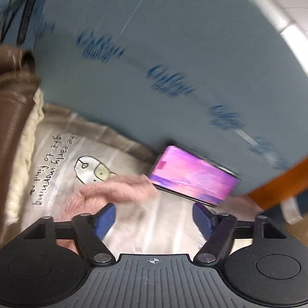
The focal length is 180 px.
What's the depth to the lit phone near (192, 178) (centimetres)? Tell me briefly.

Depth: 28 cm.

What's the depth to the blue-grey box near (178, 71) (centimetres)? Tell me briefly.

Depth: 17 cm.

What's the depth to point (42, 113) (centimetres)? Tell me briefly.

Depth: 18 cm.

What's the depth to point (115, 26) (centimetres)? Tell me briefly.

Depth: 14 cm.

